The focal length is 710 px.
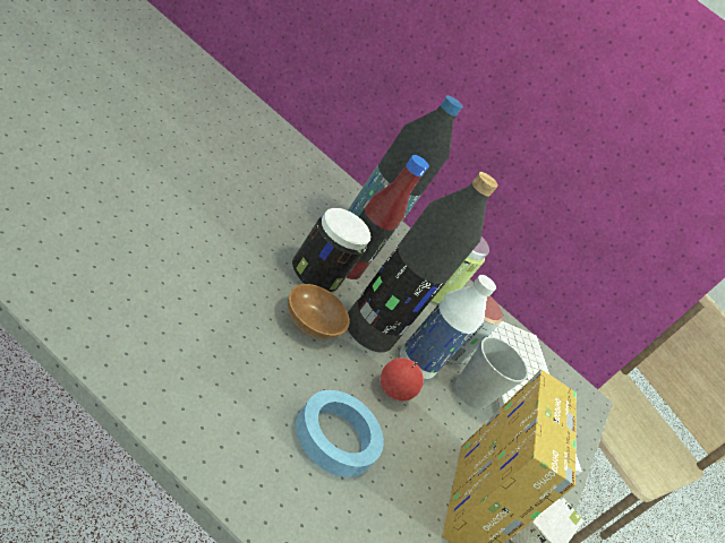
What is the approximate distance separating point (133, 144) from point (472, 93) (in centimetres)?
71.6

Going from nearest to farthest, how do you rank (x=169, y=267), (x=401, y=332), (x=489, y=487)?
1. (x=489, y=487)
2. (x=169, y=267)
3. (x=401, y=332)

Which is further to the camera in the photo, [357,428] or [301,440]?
[357,428]

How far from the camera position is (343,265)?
107.3 cm

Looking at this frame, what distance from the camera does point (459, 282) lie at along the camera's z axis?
4.022 ft

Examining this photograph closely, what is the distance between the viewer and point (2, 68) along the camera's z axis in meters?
1.09

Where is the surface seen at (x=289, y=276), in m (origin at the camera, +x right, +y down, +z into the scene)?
(-0.113, 0.008, 1.096)

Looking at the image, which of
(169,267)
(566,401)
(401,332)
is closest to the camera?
(566,401)

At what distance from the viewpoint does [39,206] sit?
0.93 metres

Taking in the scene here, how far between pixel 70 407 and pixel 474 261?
3.817 ft

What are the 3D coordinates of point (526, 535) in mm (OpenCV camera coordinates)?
(212, 343, 922)

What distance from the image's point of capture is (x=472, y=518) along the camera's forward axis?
0.85 meters

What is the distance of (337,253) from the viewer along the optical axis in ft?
3.46

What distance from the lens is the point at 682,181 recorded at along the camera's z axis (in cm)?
135.8

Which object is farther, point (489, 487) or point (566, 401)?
point (566, 401)

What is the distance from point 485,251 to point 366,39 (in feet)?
2.04

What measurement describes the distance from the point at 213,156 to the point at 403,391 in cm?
53.9

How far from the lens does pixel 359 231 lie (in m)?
1.08

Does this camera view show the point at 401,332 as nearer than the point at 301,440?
No

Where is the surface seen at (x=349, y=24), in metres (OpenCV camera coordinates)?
(-0.029, -0.545, 1.564)

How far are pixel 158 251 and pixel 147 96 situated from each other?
1.320 feet

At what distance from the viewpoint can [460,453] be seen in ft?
3.30

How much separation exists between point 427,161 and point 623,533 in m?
2.06
